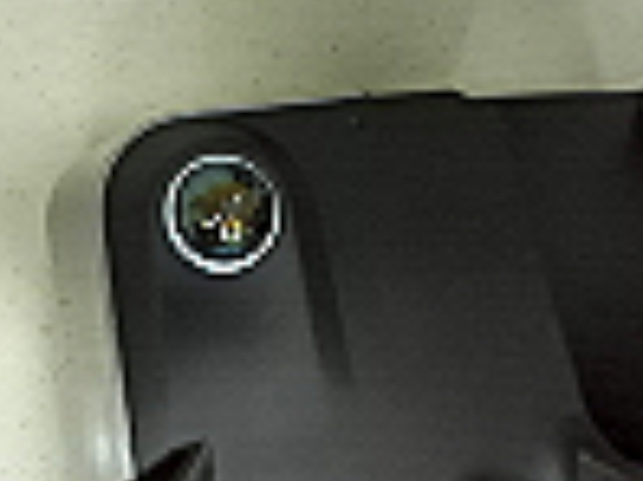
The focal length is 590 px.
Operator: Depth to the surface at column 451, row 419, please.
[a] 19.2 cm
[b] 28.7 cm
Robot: b
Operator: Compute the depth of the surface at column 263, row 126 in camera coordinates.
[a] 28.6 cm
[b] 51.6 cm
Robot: a
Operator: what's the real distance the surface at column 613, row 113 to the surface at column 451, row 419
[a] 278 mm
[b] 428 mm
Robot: a
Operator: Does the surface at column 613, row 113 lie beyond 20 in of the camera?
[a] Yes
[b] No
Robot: b
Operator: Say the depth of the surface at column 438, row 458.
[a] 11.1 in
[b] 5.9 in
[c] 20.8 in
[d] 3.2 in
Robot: a
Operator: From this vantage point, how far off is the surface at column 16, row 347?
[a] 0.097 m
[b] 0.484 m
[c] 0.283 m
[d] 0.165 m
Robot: b
